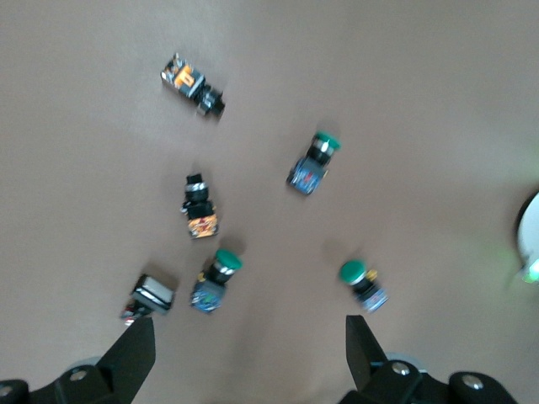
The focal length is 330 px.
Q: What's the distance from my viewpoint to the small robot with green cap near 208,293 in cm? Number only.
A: 40.9
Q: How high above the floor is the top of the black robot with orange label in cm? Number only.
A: 3.5
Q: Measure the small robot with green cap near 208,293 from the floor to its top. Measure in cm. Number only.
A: 3.2
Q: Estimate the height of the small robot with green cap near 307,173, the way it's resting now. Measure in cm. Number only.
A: 3.0
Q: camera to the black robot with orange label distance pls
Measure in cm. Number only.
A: 35.6
